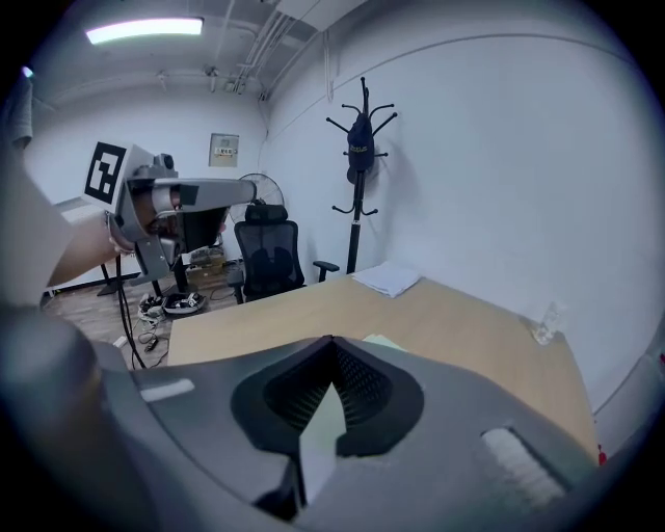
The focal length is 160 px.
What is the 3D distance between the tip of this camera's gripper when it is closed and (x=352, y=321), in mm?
331

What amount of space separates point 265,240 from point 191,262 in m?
1.889

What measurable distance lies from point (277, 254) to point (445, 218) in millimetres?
1151

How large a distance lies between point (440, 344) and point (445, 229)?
52.6 cm

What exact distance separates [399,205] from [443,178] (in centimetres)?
26.2

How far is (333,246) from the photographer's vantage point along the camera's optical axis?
128.1 centimetres

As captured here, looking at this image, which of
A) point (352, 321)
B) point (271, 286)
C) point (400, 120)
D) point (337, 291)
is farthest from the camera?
point (271, 286)

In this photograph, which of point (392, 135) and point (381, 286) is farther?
point (392, 135)

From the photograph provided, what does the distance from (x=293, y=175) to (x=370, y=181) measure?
1.079 metres

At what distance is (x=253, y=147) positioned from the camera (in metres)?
2.154

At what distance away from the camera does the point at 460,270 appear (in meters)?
0.593

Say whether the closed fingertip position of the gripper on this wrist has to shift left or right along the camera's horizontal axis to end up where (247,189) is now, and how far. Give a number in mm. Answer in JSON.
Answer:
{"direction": "left", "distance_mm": 84}

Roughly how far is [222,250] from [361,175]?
2543mm

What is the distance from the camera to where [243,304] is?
1.428 feet

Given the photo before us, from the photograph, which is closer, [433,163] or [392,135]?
[433,163]

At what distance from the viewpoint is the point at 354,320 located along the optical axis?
16.40 inches

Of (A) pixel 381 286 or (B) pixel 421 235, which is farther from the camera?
(B) pixel 421 235

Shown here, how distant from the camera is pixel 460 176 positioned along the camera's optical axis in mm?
522

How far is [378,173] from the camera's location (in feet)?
2.771

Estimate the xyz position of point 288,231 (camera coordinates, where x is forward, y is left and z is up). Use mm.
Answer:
(1307, 384, 254)

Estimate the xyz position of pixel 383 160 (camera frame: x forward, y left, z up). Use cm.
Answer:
(80.1, -29.5, 58.3)

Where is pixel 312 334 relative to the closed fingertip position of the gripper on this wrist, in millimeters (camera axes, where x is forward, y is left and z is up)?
(249, 43, -124)

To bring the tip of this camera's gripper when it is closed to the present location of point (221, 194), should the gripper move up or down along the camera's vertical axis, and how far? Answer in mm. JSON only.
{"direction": "up", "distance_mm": 119}

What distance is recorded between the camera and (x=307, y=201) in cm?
146.8

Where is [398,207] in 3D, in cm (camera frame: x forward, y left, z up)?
(79.7, -35.6, 29.1)

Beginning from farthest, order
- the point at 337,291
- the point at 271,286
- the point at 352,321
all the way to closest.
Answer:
the point at 271,286, the point at 337,291, the point at 352,321

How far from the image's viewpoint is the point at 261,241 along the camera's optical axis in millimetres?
1180
